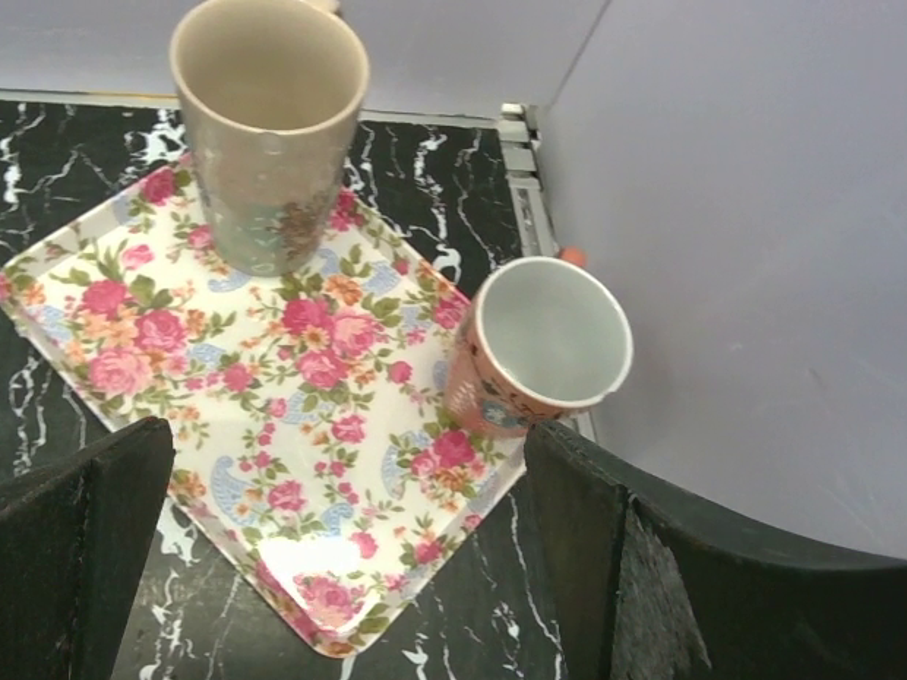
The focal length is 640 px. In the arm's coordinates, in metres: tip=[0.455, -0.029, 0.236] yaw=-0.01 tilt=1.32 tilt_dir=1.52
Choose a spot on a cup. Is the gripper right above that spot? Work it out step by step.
Cup: pixel (266, 54)
Going straight down, the gripper lands at: (294, 561)
Error right in the picture ≈ -0.033 m
Error up in the picture ≈ 0.234 m
Picture right, in the arm's axes = (cos(yaw), sin(yaw)) = (cos(-0.01), sin(-0.01)) = (1.000, -0.010)
Picture up, in the arm's axes = (-sin(yaw), cos(yaw)) = (0.010, 1.000)
Move = error right * picture right + error up * picture up = -0.033 * (1.000, -0.010) + 0.234 * (0.010, 1.000) = (-0.031, 0.234) m
Target = tip + move = (0.455, -0.029) + (-0.031, 0.234) = (0.424, 0.205) m
Length of the move = sqrt((-0.031)^2 + 0.234^2) = 0.236 m
Lined up (within 0.02 m)? 0.236 >= 0.02, so no
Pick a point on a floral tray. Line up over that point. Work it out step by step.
Floral tray: pixel (337, 483)
Going straight down, the gripper lands at: (294, 561)
Error right in the picture ≈ 0.022 m
Error up in the picture ≈ 0.043 m
Picture right, in the arm's axes = (cos(yaw), sin(yaw)) = (cos(-0.01), sin(-0.01)) = (1.000, -0.010)
Picture up, in the arm's axes = (-sin(yaw), cos(yaw)) = (0.010, 1.000)
Move = error right * picture right + error up * picture up = 0.022 * (1.000, -0.010) + 0.043 * (0.010, 1.000) = (0.022, 0.043) m
Target = tip + move = (0.455, -0.029) + (0.022, 0.043) = (0.477, 0.014) m
Length of the move = sqrt(0.022^2 + 0.043^2) = 0.048 m
Already lined up (within 0.02 m)? 0.048 >= 0.02, so no
